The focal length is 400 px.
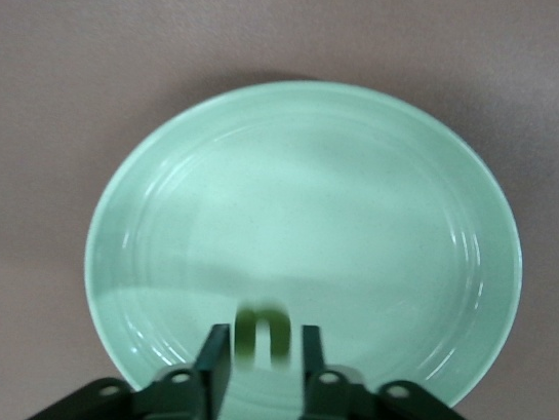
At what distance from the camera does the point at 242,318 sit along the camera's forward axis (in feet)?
0.677

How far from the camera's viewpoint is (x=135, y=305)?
20.2 centimetres

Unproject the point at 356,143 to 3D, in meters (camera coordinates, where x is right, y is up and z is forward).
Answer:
(0.034, 0.030, 0.176)

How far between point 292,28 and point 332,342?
15.9 cm

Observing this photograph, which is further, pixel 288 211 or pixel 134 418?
pixel 288 211

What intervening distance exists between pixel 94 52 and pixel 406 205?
0.510ft

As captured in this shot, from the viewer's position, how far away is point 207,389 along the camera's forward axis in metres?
0.124

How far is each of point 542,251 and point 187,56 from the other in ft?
0.643

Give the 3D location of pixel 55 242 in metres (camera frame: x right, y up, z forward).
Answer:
(-0.115, -0.017, 0.207)

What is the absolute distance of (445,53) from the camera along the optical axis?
0.167 meters

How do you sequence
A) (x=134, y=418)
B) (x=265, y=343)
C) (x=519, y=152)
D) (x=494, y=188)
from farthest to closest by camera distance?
(x=265, y=343), (x=519, y=152), (x=494, y=188), (x=134, y=418)

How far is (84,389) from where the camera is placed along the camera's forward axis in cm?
11.2

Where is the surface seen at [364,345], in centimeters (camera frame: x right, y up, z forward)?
(4.7, -7.5, 21.7)

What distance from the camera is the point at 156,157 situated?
0.169 meters

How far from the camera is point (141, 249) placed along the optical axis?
197 mm

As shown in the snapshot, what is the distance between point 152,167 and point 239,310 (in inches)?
3.48

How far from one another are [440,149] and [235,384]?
16.7cm

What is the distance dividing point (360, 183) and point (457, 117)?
0.052 metres

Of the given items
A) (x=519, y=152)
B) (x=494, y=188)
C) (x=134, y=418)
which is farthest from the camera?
(x=519, y=152)

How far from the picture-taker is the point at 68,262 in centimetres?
21.0

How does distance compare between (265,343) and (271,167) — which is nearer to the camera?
(271,167)

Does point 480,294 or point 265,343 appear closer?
point 480,294

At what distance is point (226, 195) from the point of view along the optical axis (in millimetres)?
190
